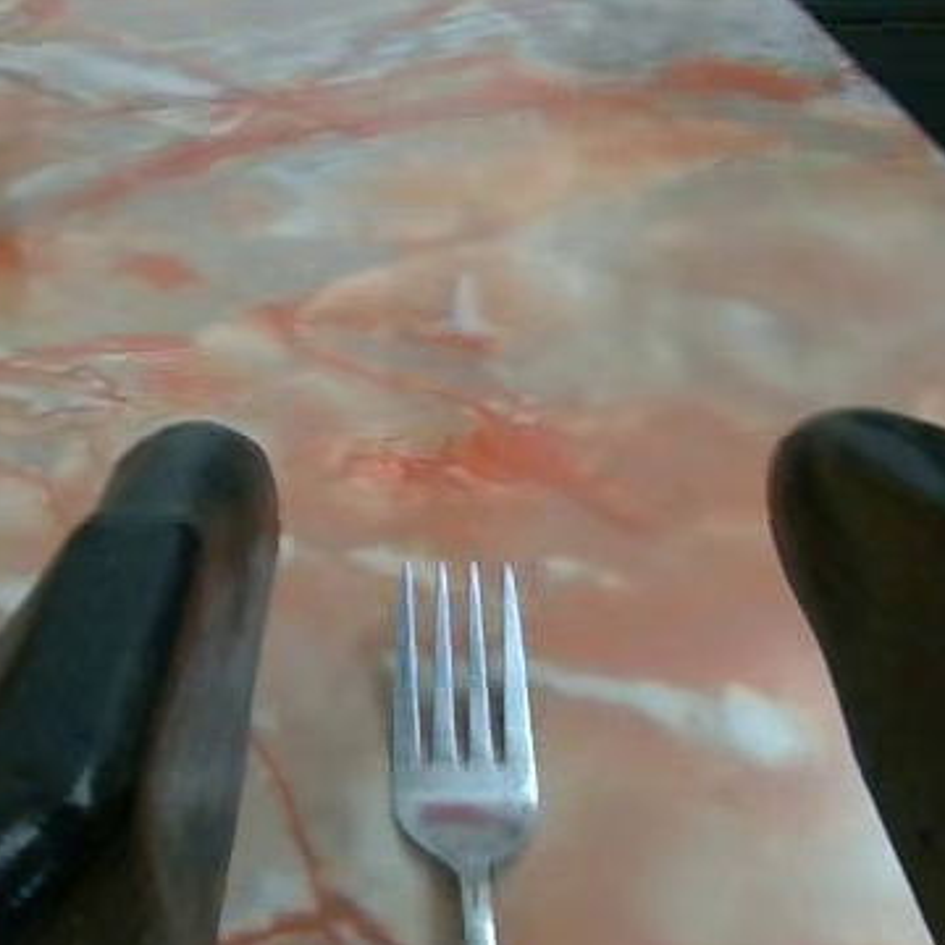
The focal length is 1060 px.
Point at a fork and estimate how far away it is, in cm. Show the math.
Pixel: (463, 767)
Opposite edges: (410, 836), (526, 836)
Size in pixels = 526 - 410 = 116 px
Actual size ≈ 1.7 cm
Depth = focal length · actual size / size in pixels = 1060 · 1.7 / 116 = 15.5 cm
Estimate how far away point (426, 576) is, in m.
0.199
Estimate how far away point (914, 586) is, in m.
0.077
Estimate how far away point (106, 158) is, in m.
0.350
